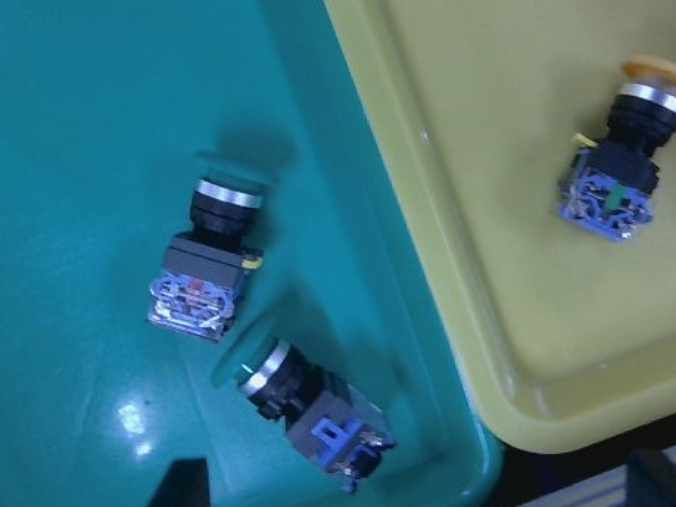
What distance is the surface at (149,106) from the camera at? About 31.5 centimeters
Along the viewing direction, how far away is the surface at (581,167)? About 29.2 centimeters
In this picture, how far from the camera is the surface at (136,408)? About 32.7 centimeters
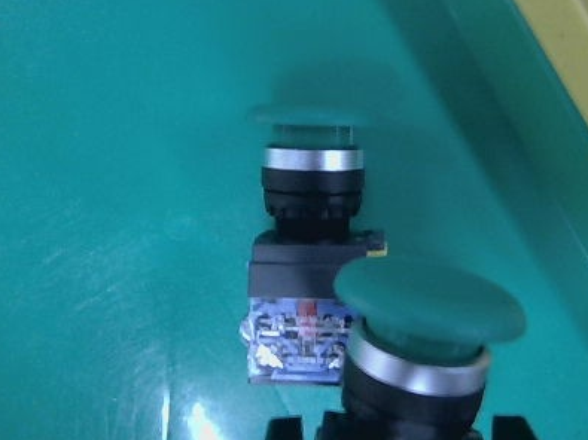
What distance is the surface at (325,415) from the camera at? About 14.7 centimeters
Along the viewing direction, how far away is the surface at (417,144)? About 21.4 centimeters
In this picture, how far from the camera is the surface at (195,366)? About 22.8 centimeters
